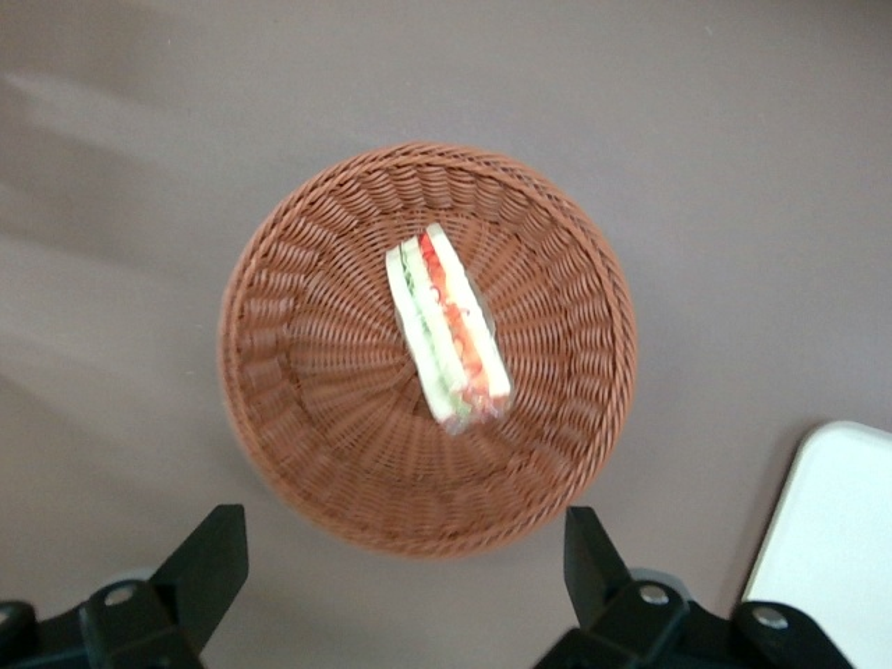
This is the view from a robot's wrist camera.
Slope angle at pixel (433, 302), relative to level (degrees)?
roughly 47°
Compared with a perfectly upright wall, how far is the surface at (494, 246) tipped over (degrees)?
roughly 84°
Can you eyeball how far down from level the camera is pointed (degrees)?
roughly 86°
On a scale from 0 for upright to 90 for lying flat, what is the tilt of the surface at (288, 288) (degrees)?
roughly 30°
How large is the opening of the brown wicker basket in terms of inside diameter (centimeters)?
roughly 27.3 cm
